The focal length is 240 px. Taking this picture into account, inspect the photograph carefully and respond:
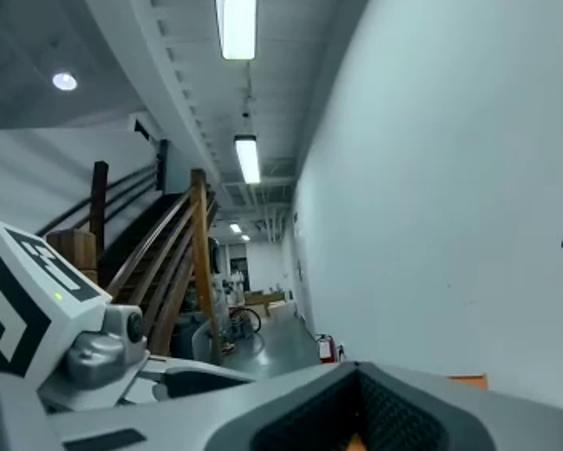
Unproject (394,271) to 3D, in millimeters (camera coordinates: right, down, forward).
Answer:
(387, 160, 767)

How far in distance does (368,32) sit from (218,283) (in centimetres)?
294.2

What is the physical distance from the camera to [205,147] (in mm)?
2544

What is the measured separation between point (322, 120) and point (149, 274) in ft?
4.934

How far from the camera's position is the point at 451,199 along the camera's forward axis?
0.462 metres

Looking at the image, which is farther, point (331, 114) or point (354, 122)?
point (331, 114)

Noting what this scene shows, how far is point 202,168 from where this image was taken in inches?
107.47

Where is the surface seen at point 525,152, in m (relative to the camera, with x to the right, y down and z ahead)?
(0.388, -0.135, 0.261)

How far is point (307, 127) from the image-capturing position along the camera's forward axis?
2.168 meters

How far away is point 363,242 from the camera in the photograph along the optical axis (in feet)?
3.405

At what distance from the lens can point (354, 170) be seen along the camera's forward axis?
3.583ft

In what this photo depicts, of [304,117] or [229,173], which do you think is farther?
[229,173]

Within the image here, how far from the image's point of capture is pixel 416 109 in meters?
0.571

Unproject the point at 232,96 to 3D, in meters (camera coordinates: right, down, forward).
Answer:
(-0.436, -1.041, 1.941)

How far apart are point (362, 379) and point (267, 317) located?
4097mm

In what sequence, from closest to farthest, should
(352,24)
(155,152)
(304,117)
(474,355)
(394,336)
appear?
(474,355) < (394,336) < (352,24) < (304,117) < (155,152)

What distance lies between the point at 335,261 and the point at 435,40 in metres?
1.319

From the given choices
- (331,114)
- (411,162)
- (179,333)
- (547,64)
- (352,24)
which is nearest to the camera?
(547,64)

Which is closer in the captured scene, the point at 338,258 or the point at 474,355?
the point at 474,355

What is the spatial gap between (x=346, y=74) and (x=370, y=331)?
4.243ft

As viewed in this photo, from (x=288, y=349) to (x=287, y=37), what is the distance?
9.892 feet

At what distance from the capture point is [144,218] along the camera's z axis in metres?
3.525

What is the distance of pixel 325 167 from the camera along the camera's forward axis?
5.320ft
